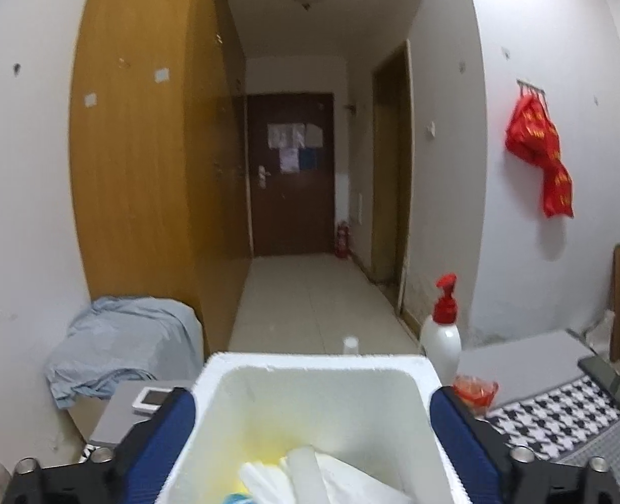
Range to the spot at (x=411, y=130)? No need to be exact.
About 191cm from the camera.
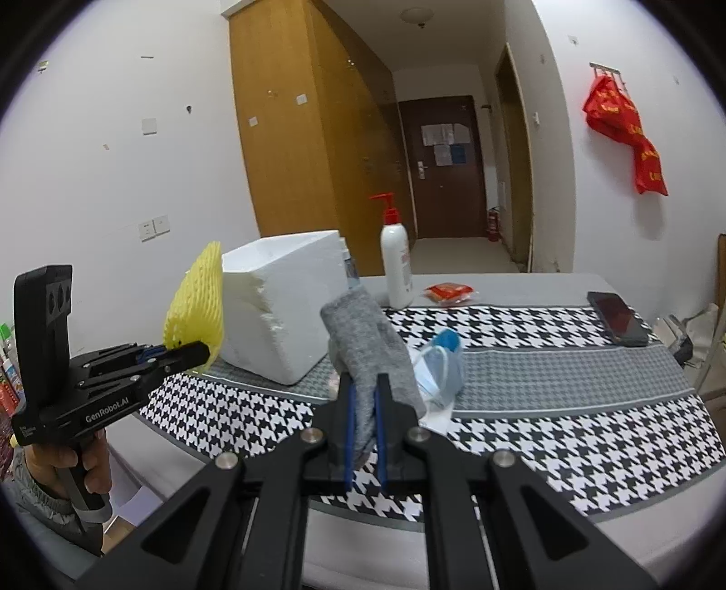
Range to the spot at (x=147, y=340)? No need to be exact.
About 98cm from the camera.
